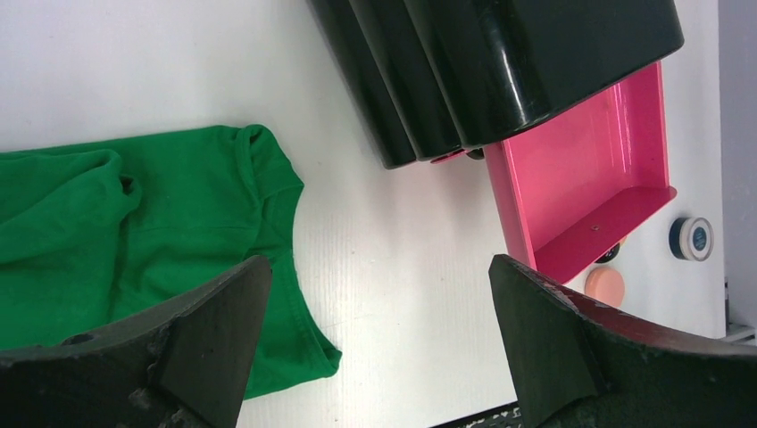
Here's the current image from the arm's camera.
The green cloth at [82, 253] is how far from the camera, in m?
0.23m
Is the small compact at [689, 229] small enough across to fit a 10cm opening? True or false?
true
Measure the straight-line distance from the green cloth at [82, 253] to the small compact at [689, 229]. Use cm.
69cm
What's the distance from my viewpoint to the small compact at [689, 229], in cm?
54cm
